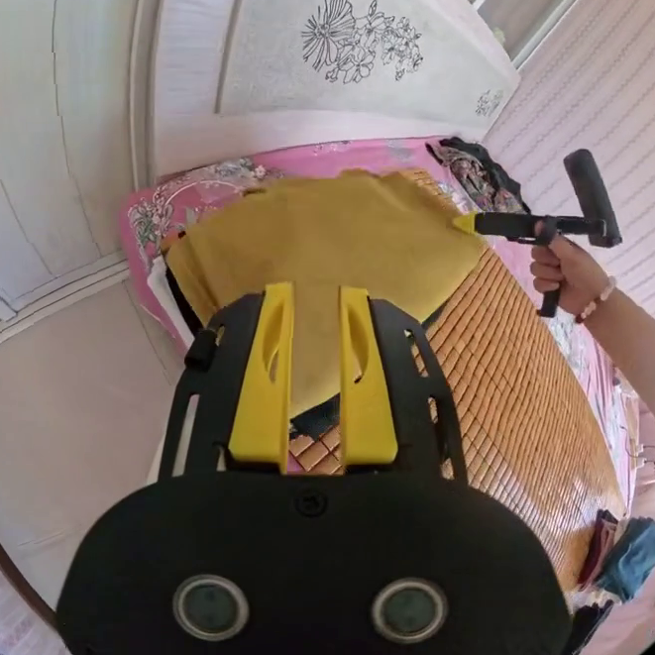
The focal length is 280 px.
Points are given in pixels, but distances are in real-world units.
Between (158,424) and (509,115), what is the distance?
8.079ft

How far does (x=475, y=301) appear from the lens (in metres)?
0.639

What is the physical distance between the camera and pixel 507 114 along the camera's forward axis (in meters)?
1.272

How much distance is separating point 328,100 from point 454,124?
91.9cm

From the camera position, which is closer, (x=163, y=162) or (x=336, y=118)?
(x=163, y=162)

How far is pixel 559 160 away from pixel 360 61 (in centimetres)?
169.6

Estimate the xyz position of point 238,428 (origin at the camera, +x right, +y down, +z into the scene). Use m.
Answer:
(-0.023, 0.027, 0.069)

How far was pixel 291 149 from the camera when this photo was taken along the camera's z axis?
586 mm

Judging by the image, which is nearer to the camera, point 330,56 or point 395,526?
point 395,526

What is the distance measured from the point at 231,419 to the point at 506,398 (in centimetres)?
66.1

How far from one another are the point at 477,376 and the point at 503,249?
60.4 centimetres

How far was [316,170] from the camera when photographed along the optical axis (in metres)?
0.591

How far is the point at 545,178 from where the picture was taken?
1348mm

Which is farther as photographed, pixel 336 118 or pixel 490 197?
pixel 490 197

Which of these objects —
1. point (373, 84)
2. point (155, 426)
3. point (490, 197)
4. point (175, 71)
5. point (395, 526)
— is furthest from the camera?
point (490, 197)

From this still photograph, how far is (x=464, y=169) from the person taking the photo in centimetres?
94.9

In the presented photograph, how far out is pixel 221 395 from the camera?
0.075 metres

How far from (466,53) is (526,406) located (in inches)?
43.89

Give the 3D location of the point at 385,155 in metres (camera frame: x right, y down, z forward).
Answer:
(0.191, -0.541, 0.765)

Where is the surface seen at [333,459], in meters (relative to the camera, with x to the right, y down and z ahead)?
(0.008, 0.176, 0.354)

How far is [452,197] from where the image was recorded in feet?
2.770

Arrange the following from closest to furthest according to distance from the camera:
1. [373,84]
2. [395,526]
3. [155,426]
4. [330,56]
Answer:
1. [395,526]
2. [330,56]
3. [373,84]
4. [155,426]

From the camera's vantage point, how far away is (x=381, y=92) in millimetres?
572
